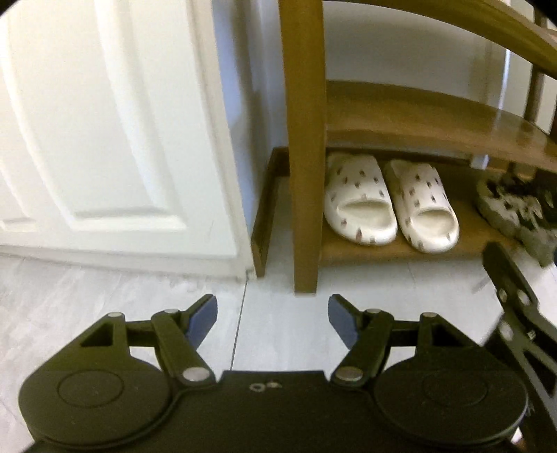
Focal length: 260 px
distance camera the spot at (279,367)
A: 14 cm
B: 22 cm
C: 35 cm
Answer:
C
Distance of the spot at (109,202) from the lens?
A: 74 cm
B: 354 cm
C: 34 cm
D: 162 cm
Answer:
C
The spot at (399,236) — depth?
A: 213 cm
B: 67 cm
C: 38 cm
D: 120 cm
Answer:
C
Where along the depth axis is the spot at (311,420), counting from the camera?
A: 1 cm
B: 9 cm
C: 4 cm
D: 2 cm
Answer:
C
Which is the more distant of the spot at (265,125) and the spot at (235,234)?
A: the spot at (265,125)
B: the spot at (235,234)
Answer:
A
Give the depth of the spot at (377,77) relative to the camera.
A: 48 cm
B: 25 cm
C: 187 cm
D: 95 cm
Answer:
A
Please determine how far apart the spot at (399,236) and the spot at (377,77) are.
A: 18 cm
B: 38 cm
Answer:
B
